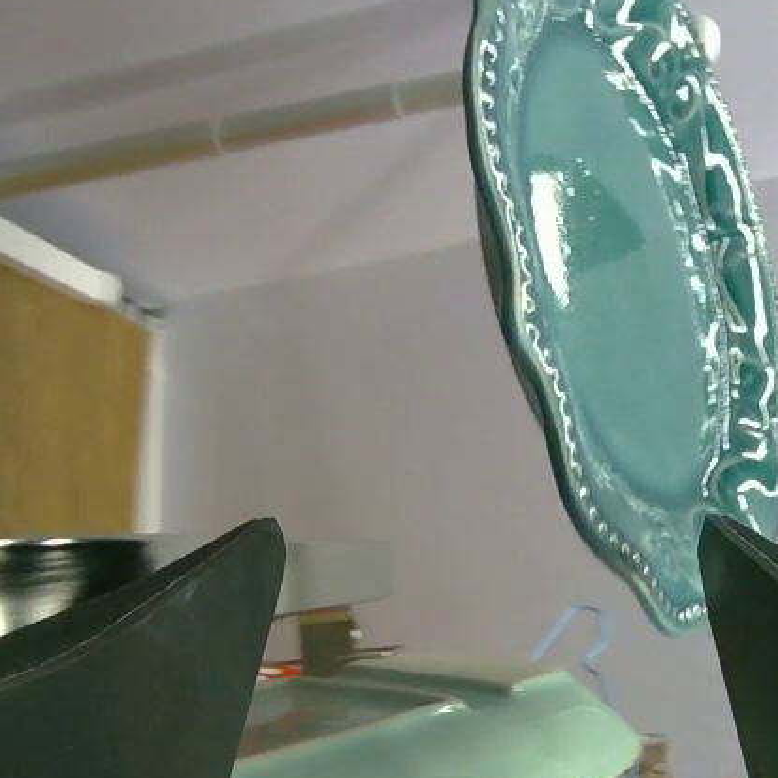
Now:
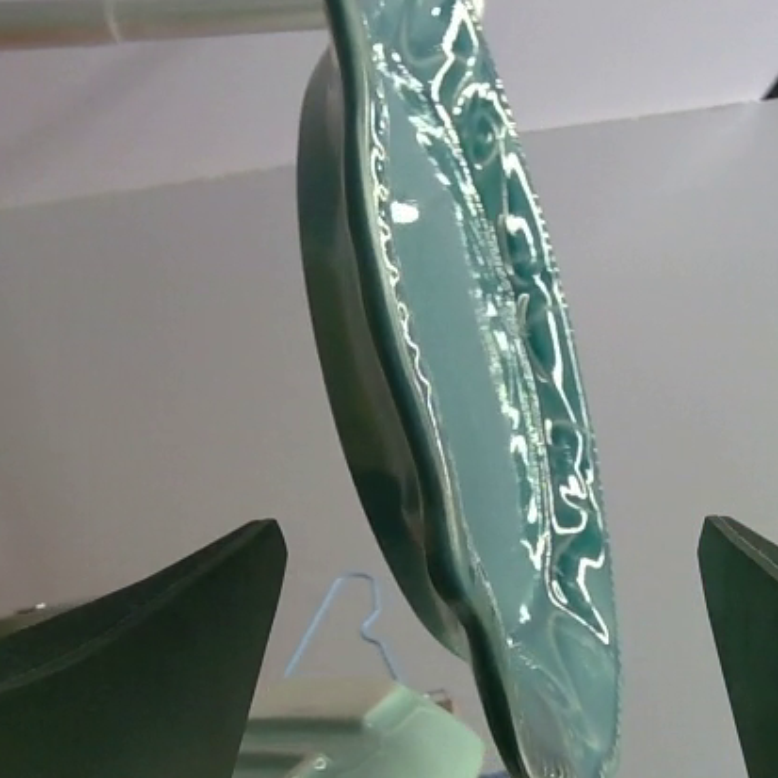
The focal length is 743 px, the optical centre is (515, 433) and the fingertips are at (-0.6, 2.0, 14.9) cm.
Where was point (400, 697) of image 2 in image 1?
[560, 680]
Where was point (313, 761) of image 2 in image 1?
[449, 704]
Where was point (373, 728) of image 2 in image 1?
[522, 695]
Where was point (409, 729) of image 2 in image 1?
[557, 706]
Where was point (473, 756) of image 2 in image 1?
[625, 750]
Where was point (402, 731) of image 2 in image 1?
[551, 707]
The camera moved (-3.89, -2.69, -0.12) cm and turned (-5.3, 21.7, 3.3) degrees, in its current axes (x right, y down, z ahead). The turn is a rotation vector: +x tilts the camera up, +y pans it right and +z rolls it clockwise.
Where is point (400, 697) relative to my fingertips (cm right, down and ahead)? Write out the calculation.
In image 1: (560, 680)
Lens distortion: small
Without the rotation = (560, 680) rotated by (5.3, -21.7, -3.3) degrees = (286, 620)
Disparity in x = 286 - 400 = -114 px
Pixels from centre = 286 - 515 = -229 px
Depth = (focal length · move right - pixels from centre · move ahead) / disparity = (743 · (-3.89) - (-229) · (-0.12)) / (-114) = (-2890.27 - 27.48) / (-114) = -2917.75 / (-114) = 25.6 cm
Right of the camera = (x - centre x) · depth / focal length = (400 - 515) · 25.6 / 743 = -4.0 cm
Down from the camera = (y - centre y) · depth / focal length = (697 - 433) · 25.6 / 743 = 9.1 cm
Offset = (right, down, depth) - fingertips = (-4.0, 9.1, 25.6) - (-0.6, 2.0, 14.9) = (-3.4, 7.1, 10.7) cm
Would the fingertips close on that exact spot? no
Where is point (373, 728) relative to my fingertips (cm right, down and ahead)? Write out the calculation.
In image 1: (522, 695)
Lens distortion: small
Without the rotation = (522, 695) rotated by (5.3, -21.7, -3.3) degrees = (246, 641)
Disparity in x = 246 - 373 = -127 px
Pixels from centre = 246 - 515 = -269 px
Depth = (focal length · move right - pixels from centre · move ahead) / disparity = (743 · (-3.89) - (-269) · (-0.12)) / (-127) = (-2890.27 - 32.28) / (-127) = -2922.55 / (-127) = 23.0 cm
Right of the camera = (x - centre x) · depth / focal length = (373 - 515) · 23.0 / 743 = -4.4 cm
Down from the camera = (y - centre y) · depth / focal length = (728 - 433) · 23.0 / 743 = 9.1 cm
Offset = (right, down, depth) - fingertips = (-4.4, 9.1, 23.0) - (-0.6, 2.0, 14.9) = (-3.8, 7.1, 8.1) cm
Would the fingertips close on that exact spot? no
